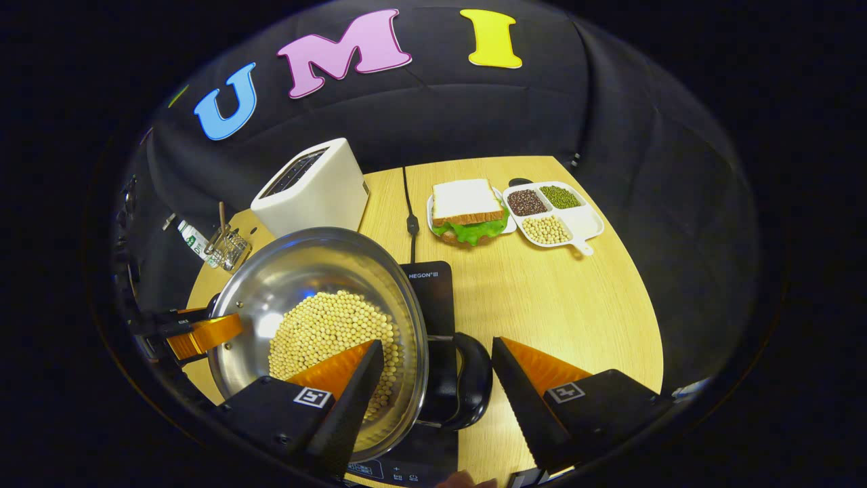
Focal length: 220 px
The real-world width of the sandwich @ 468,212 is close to 0.11 meters.
